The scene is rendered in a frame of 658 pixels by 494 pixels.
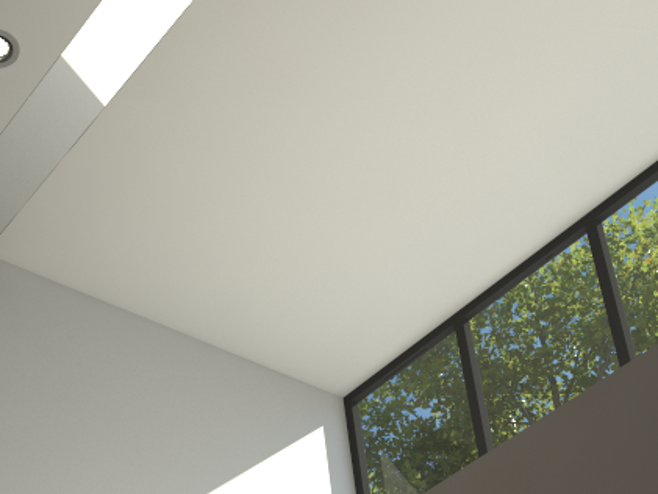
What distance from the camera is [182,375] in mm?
7005

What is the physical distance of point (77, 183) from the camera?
631cm

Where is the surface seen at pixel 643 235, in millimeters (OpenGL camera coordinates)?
(1435, 27, -6604)

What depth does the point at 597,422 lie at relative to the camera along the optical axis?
3.21 m

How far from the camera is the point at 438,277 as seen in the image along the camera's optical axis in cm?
712

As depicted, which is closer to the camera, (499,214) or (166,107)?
(166,107)

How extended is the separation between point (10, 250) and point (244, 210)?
3.73 ft

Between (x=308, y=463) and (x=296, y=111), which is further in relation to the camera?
(x=308, y=463)

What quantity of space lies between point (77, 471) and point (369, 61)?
2.17 meters

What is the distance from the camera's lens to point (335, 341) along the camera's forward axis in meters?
7.42

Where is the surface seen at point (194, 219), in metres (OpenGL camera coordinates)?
(-0.63, 0.13, -6.58)

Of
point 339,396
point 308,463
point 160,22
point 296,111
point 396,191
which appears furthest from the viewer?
point 339,396

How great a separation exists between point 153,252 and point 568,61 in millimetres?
2051

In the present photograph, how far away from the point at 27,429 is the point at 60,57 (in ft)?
5.23

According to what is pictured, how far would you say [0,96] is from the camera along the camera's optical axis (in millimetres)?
5881

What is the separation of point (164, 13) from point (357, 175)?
1.27 metres

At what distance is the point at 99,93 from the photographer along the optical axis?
19.5 feet

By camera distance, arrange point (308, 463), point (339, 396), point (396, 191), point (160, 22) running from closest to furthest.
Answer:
point (160, 22), point (396, 191), point (308, 463), point (339, 396)

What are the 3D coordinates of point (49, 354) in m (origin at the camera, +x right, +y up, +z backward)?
(-1.33, -0.48, -6.45)

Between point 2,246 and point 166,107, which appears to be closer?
point 166,107

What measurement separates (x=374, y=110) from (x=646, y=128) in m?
1.25

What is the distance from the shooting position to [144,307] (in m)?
7.01

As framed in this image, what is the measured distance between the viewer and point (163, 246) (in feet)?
21.9
